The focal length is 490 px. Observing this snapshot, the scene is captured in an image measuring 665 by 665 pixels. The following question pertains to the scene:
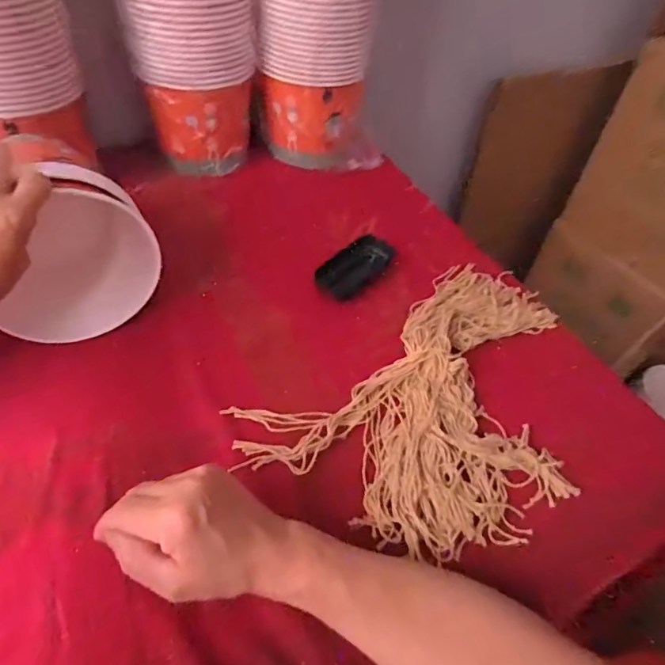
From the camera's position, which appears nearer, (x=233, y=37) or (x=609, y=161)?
(x=233, y=37)

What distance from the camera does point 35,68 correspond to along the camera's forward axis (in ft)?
1.736

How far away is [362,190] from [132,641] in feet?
1.953

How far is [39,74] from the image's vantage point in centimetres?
53.5

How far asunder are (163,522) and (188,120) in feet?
1.780

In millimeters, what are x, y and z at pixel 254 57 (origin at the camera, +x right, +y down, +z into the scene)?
(-101, -356, 632)

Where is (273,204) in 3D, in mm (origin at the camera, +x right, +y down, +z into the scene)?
(-86, -186, 711)

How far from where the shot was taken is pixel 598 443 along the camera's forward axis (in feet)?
1.938

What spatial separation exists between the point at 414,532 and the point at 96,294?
1.392ft

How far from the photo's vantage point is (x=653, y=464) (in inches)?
21.24

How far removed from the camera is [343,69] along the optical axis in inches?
25.14

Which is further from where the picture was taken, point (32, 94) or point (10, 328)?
point (32, 94)

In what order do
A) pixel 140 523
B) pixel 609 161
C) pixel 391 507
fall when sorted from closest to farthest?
pixel 140 523 < pixel 391 507 < pixel 609 161

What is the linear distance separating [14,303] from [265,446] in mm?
299

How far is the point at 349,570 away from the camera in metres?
0.322

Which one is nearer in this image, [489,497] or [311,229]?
[489,497]

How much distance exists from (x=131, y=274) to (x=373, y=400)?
1.063 ft

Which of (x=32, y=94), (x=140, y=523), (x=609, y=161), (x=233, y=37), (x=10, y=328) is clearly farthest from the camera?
(x=609, y=161)

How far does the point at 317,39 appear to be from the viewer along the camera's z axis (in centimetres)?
61.4

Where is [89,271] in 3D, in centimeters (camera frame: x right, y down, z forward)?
(-27.4, -6.8, 55.1)

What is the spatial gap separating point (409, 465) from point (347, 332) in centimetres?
19.6

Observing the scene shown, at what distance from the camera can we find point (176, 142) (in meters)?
0.674

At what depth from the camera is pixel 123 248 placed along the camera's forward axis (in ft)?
1.871
